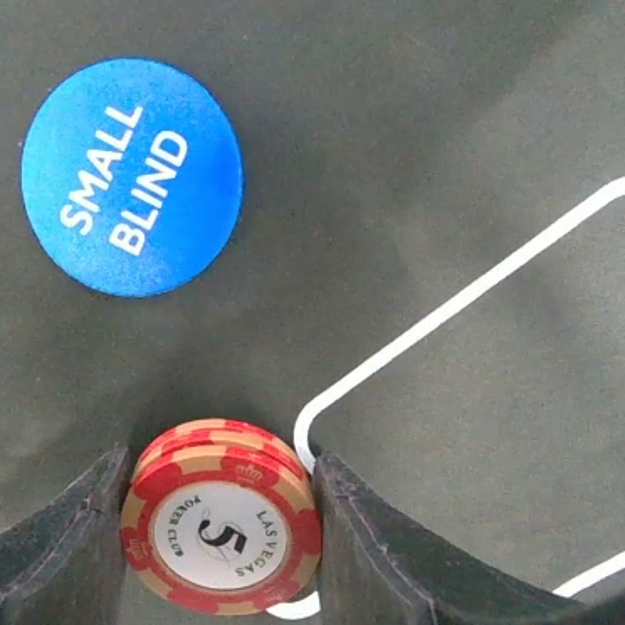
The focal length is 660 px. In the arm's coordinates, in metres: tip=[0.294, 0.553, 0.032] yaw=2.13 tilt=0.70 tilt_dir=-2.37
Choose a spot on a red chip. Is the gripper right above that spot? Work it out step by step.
Red chip: pixel (222, 516)
Spot straight below the gripper: (222, 467)
Offset right in the picture ≈ 0.003 m
Offset up in the picture ≈ -0.003 m
Picture right, in the arm's axes = (cos(yaw), sin(yaw)) = (cos(2.13), sin(2.13)) = (-0.531, 0.848)
Picture up, in the arm's axes = (-sin(yaw), cos(yaw)) = (-0.848, -0.531)
Move = offset right × picture right + offset up × picture up = 0.003 × (-0.531, 0.848) + (-0.003) × (-0.848, -0.531) = (0.001, 0.004) m
Goal = tip + move = (0.294, 0.553) + (0.001, 0.004) = (0.295, 0.557) m
Distance to move = √(0.001² + 0.004²) = 0.004 m
Lined up (within 0.02 m)? 0.004 < 0.02, so yes
